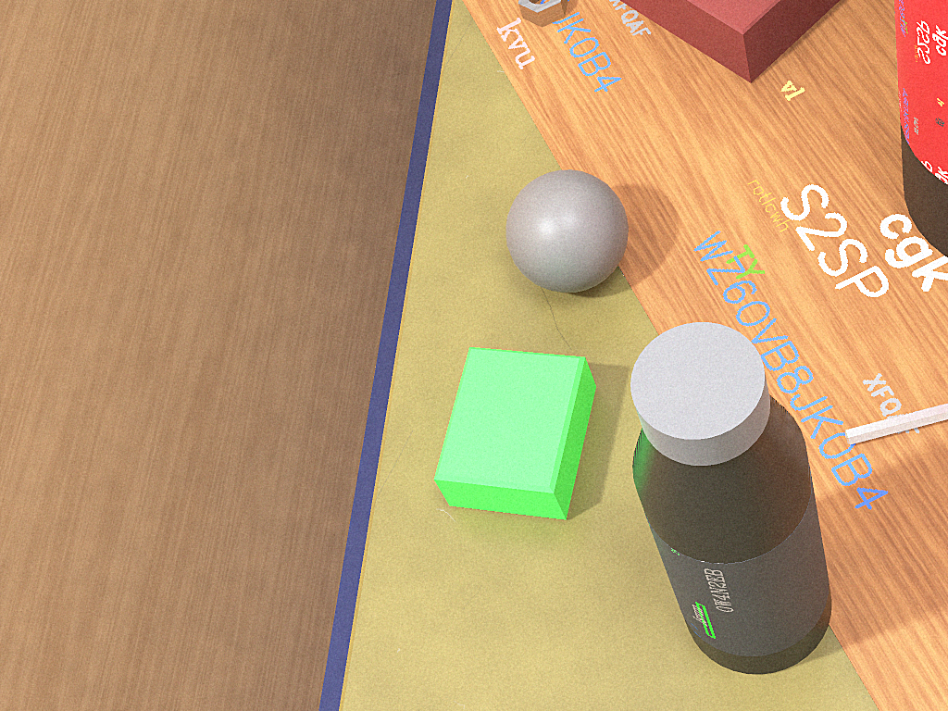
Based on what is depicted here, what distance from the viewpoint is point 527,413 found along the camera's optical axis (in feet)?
1.684

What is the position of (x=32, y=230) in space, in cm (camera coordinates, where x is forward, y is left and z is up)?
(97.1, 25.5, 7.3)

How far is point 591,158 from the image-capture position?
0.582m

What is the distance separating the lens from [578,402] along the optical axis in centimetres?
51.6

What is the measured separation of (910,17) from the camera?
451mm

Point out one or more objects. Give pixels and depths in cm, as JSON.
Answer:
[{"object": "block", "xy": [517, 432], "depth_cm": 51.1}, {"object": "ball", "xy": [567, 230], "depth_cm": 52.5}]

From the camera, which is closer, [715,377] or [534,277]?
[715,377]

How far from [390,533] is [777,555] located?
0.506 ft

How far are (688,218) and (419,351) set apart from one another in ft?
0.328

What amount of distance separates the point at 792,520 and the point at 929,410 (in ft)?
0.371

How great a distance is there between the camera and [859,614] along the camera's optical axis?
18.82 inches

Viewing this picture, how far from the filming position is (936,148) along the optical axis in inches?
19.12

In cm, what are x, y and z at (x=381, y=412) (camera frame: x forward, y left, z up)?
(153.1, 8.4, -5.2)

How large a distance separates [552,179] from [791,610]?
164 millimetres

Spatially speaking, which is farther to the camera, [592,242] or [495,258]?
[495,258]

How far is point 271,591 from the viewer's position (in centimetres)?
130.6

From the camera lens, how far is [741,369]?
0.373m

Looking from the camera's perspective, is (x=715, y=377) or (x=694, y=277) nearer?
(x=715, y=377)
